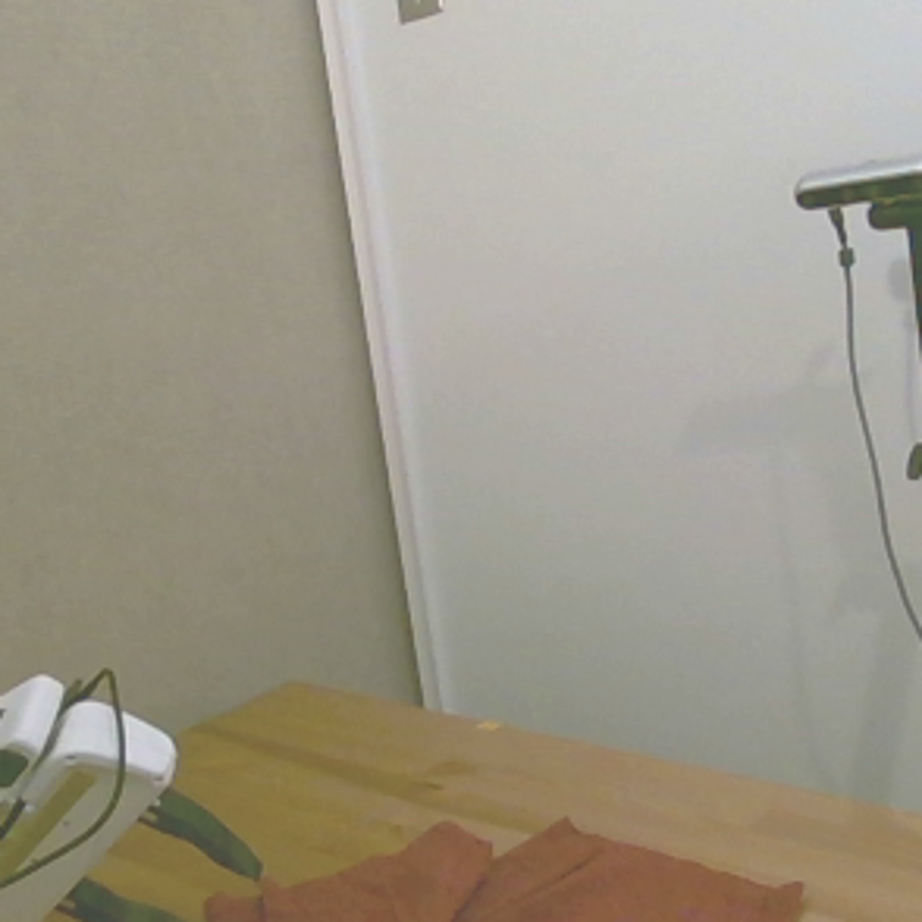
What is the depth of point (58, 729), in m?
0.772
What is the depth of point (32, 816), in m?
0.802
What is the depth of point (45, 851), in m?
0.817
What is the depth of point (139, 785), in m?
0.785
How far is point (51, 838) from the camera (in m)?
0.811
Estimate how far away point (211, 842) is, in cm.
83.2
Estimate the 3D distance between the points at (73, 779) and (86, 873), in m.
0.116
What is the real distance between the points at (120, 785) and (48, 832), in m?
0.068
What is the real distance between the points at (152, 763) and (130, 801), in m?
0.035
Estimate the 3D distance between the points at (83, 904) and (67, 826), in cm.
8.6
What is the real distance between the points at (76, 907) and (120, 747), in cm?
16.3
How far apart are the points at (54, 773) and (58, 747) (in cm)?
2.6
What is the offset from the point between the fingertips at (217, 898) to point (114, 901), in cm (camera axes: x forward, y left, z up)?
-1.0, 7.1, 0.1
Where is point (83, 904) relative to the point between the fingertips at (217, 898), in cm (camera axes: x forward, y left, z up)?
-1.7, 9.1, 0.1
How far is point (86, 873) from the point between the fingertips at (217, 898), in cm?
9.4
